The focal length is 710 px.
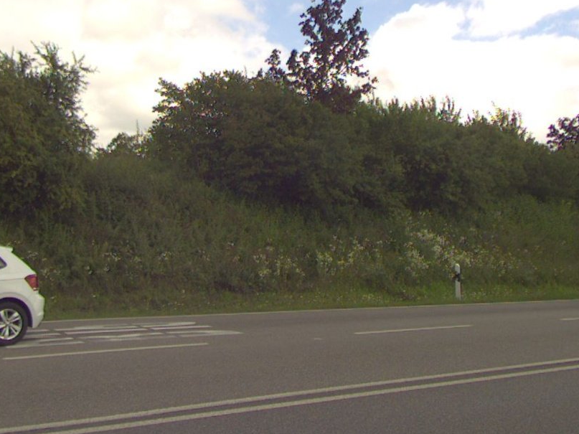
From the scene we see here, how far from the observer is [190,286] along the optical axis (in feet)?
60.6

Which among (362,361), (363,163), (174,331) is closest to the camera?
(362,361)

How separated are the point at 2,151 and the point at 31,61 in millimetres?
3660

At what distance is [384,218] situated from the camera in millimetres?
25944

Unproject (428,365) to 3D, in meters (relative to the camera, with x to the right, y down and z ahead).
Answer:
(1.59, 1.68, 8.65)

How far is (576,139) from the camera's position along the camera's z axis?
3815 centimetres

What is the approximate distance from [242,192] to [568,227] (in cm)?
1697

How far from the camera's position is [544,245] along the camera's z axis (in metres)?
31.2

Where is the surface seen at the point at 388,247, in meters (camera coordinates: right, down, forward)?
(3.30, 0.99, 25.08)

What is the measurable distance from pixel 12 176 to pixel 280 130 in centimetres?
931

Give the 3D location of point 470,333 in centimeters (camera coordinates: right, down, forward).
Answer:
(283, 179, 1185)

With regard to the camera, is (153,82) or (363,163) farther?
(363,163)

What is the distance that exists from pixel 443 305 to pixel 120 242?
26.7 feet

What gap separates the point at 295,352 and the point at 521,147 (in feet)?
94.5

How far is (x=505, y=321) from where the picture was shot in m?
14.0

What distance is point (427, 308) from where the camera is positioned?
52.6 feet

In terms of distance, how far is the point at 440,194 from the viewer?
28.6 metres

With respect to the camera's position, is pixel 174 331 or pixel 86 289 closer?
pixel 174 331

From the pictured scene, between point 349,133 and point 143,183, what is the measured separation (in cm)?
907

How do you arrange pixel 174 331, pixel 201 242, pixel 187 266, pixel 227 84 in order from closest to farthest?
pixel 174 331 < pixel 187 266 < pixel 201 242 < pixel 227 84

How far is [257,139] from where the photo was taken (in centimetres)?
2342

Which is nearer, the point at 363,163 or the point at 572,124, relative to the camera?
the point at 363,163

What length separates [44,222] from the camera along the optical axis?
17.7m
